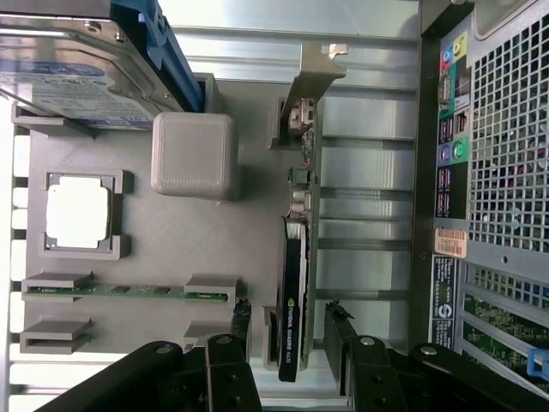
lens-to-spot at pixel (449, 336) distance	25 centimeters
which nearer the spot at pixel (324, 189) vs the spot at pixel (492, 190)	The spot at pixel (492, 190)
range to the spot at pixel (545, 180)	15 centimeters
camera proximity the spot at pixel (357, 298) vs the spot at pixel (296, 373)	The spot at pixel (296, 373)
